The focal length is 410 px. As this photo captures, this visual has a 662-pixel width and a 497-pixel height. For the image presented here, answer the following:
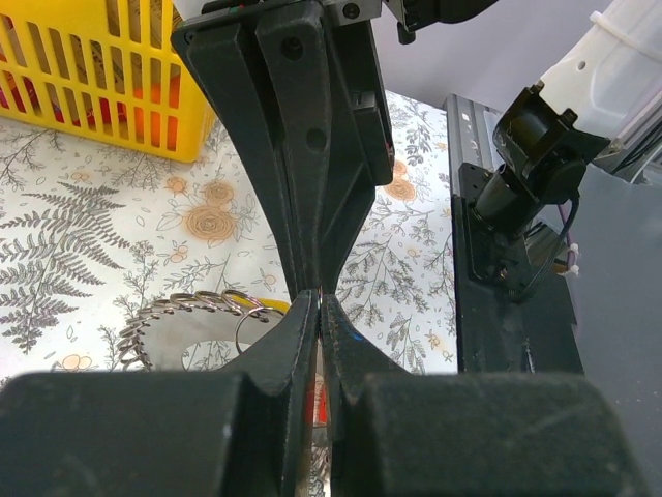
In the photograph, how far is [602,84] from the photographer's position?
316mm

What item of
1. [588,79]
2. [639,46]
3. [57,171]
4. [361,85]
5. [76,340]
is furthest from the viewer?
[57,171]

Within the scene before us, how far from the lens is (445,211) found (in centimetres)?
46.1

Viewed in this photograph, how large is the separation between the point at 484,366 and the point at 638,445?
13.8 cm

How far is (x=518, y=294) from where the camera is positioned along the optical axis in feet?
1.30

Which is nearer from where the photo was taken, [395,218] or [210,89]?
[210,89]

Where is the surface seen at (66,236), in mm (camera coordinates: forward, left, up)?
(313, 199, 12)

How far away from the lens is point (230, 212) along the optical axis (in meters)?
0.37

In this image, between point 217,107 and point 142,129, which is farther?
point 142,129

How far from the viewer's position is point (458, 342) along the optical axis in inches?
13.77

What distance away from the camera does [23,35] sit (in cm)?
29.9

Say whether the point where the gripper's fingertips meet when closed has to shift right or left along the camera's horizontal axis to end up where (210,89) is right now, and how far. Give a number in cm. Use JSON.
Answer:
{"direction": "left", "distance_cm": 4.1}

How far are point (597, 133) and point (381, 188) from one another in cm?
20.6

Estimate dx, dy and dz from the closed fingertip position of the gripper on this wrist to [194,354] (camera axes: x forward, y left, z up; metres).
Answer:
(0.131, 0.087, -0.053)

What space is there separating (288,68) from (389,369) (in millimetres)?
109

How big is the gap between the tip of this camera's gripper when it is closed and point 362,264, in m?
0.23

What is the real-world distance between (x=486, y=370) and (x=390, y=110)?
39.0 centimetres

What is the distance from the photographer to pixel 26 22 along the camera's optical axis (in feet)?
0.95

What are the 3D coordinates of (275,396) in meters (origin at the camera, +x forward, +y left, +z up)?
(0.043, 0.005, -0.015)

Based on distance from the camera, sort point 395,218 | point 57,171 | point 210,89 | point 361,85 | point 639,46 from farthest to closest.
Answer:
point 395,218 > point 57,171 > point 639,46 > point 361,85 > point 210,89

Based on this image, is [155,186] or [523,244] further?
[523,244]

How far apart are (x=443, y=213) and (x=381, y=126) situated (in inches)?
11.63

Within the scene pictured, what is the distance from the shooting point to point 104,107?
1.135ft

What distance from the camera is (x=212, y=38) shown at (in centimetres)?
14.1

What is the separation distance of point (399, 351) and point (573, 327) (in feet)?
0.65

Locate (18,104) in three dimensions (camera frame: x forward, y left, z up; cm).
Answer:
(35.4, 26.9, 13.1)

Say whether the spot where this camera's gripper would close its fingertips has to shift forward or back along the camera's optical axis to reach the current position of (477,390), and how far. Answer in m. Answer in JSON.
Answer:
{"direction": "back", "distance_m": 0.117}
